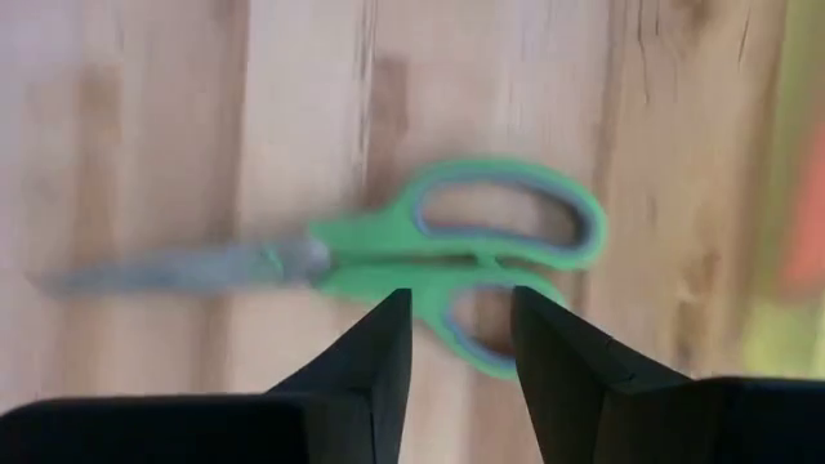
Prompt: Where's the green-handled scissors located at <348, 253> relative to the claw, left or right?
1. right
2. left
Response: 2.

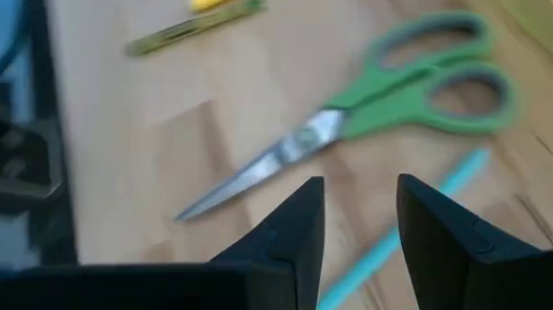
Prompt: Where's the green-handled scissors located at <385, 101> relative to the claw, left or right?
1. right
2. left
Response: 1.

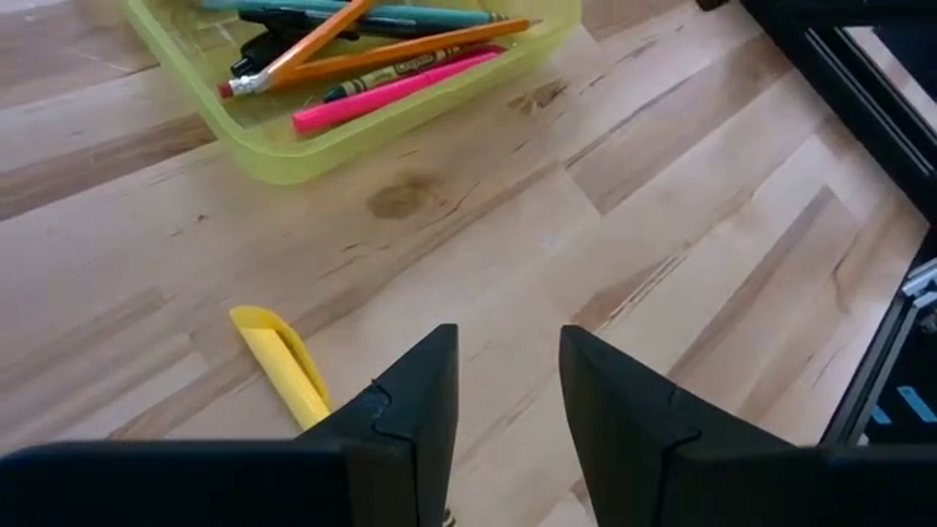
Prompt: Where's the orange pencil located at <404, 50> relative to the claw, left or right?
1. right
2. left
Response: 2.

